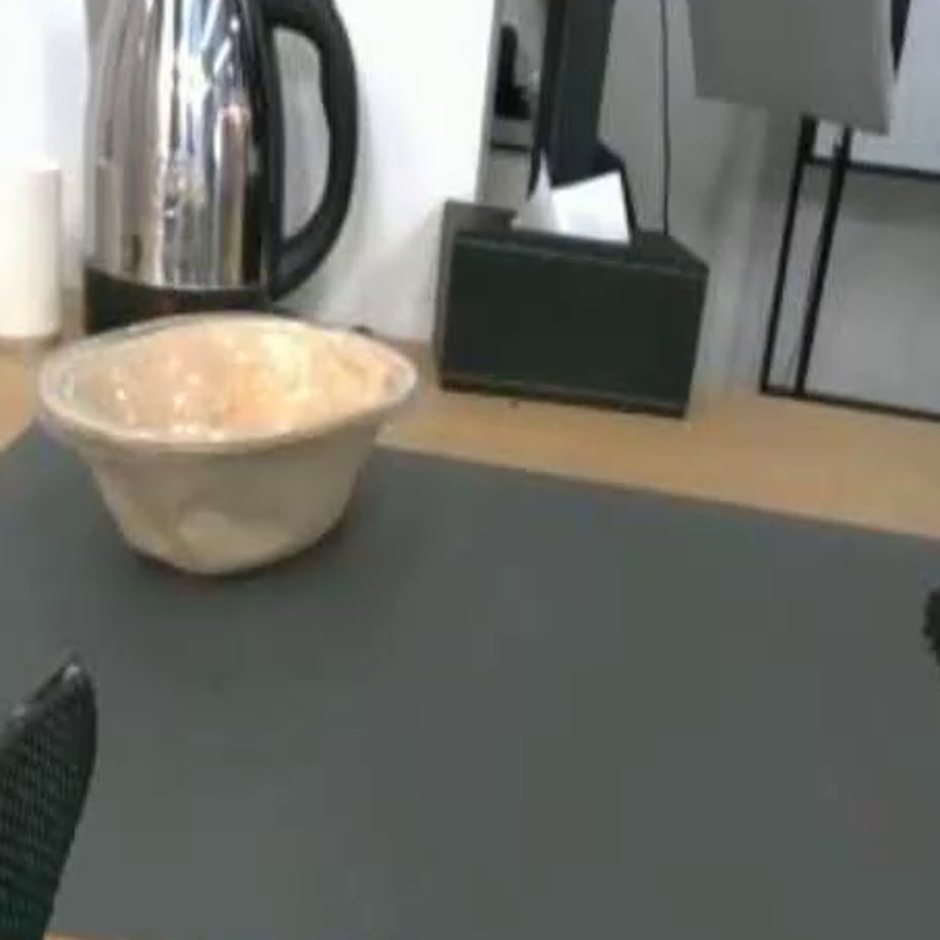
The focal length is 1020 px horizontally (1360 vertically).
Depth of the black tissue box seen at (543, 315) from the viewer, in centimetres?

The black tissue box seen at (543, 315) lies at roughly 77.3 cm from the camera.

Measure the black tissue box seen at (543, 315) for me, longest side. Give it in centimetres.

Along its longest axis, the black tissue box seen at (543, 315) measures 20.4 cm.

